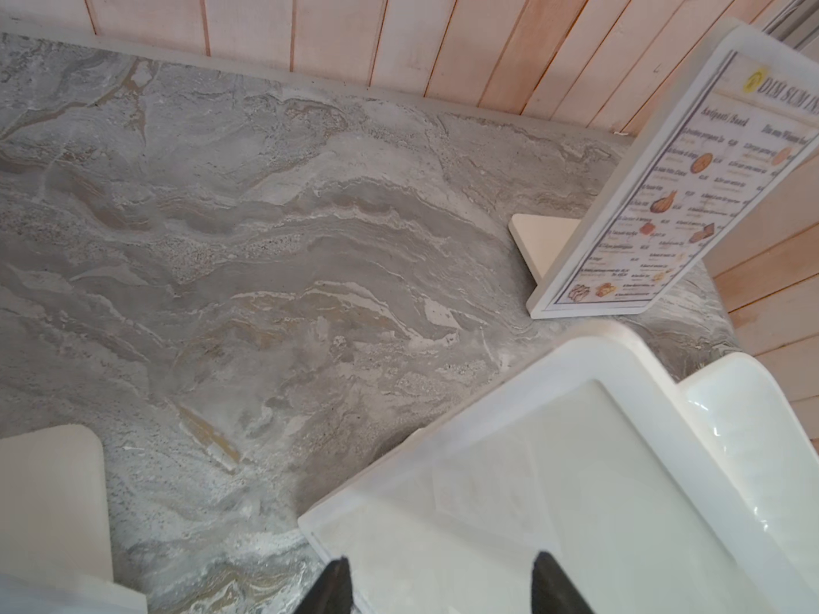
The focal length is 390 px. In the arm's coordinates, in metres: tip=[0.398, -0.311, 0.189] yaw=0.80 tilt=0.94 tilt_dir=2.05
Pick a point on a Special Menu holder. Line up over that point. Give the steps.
Special Menu holder: at (755, 104)
Going straight down, the gripper lands at: (347, 549)
Offset right in the image ≈ 0.197 m
Offset up in the image ≈ 0.230 m
Image right, in the arm's axes = (cos(yaw), sin(yaw)) = (cos(0.80), sin(0.80)) = (0.697, 0.717)
Image up, in the arm's axes = (-sin(yaw), cos(yaw)) = (-0.717, 0.697)
Move = offset right · image right + offset up · image up = 0.197 · (0.697, 0.717) + 0.230 · (-0.717, 0.697) = (-0.028, 0.302) m
Goal = tip + move = (0.398, -0.311) + (-0.028, 0.302) = (0.370, -0.009) m
Distance to move = √((-0.028)² + 0.302²) = 0.303 m
Lined up already (within 0.02 m)? 0.303 ≥ 0.02, so no
